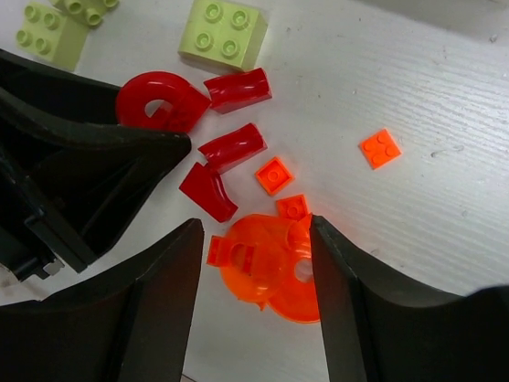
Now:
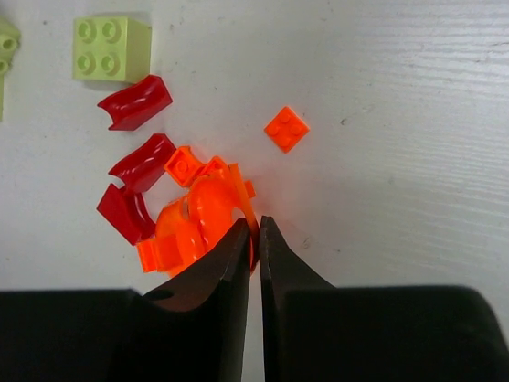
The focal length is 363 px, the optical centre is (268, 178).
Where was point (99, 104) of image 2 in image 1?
[204, 82]
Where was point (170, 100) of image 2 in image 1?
[269, 96]
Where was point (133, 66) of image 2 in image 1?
[248, 56]
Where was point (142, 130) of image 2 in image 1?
[232, 115]
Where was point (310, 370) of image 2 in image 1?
on the gripper
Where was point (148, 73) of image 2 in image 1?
[256, 65]
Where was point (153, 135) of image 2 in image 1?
[249, 124]
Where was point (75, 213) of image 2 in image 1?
hidden
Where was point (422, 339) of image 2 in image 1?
on the gripper
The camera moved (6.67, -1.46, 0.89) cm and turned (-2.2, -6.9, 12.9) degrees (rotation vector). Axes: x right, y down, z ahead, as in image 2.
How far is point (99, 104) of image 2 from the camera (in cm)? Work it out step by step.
Match in image 1: (204, 82)
Lens distortion: small
Without the rotation = (204, 82) rotated by (2.2, 6.9, -12.9) degrees = (226, 81)
Parallax in x = 226 - 99 = 127 px
Pixels from centre = 226 - 268 = -42 px
Depth = (focal length * move right - pixels from centre * move ahead) / parallax = (363 * 6.67 - (-42) * 0.89) / 127 = (2421.21 - (-37.38)) / 127 = 2458.59 / 127 = 19.4 cm
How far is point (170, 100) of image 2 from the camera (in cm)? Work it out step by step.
Match in image 1: (269, 96)
Lens distortion: small
Without the rotation = (269, 96) rotated by (2.2, 6.9, -12.9) degrees = (293, 78)
Parallax in x = 293 - 170 = 123 px
Pixels from centre = 293 - 268 = 25 px
Depth = (focal length * move right - pixels from centre * move ahead) / parallax = (363 * 6.67 - 25 * 0.89) / 123 = (2421.21 - 22.25) / 123 = 2398.96 / 123 = 19.5 cm
